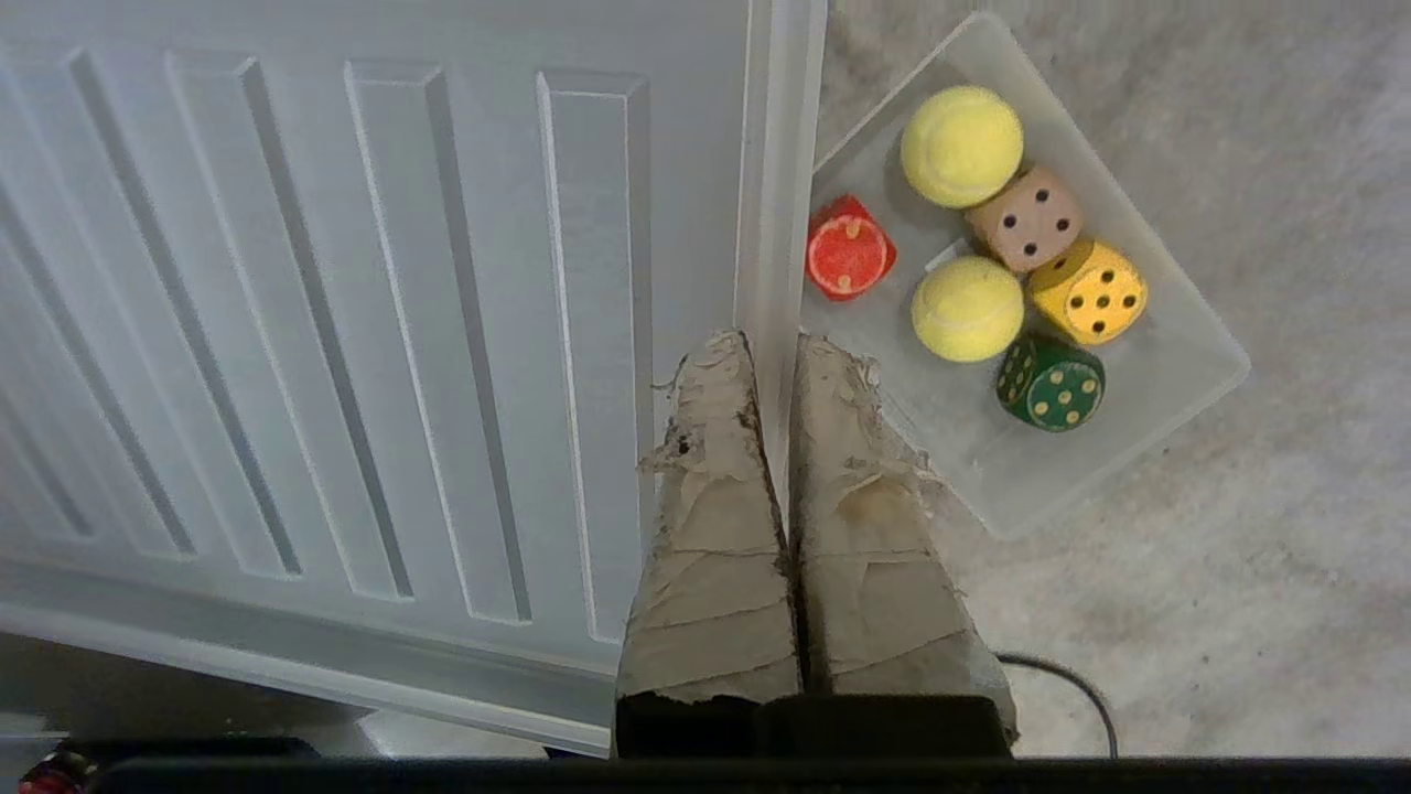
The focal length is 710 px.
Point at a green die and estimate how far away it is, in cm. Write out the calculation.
Position in the image: (1051, 383)
Edges: (1032, 426), (1068, 343)
Size in the image = sqrt((1068 - 1032)^2 + (426 - 343)^2) = 90 px
Actual size: about 5.6 cm
Distance from the camera = focal length * actual size / size in the image = 710 * 5.6 / 90 = 44.2 cm
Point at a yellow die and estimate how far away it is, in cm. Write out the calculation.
Position in the image: (1090, 291)
Edges: (1063, 255), (1117, 335)
Size in the image = sqrt((1117 - 1063)^2 + (335 - 255)^2) = 97 px
Actual size: about 5.9 cm
Distance from the camera = focal length * actual size / size in the image = 710 * 5.9 / 97 = 43.2 cm
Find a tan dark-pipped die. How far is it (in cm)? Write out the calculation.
Position in the image: (1025, 217)
Edges: (1006, 188), (1053, 257)
Size in the image = sqrt((1053 - 1006)^2 + (257 - 188)^2) = 83 px
Actual size: about 5.0 cm
Distance from the camera = focal length * actual size / size in the image = 710 * 5.0 / 83 = 42.8 cm
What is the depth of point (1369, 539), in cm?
54.4
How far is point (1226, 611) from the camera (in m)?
0.57
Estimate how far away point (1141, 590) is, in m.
0.56
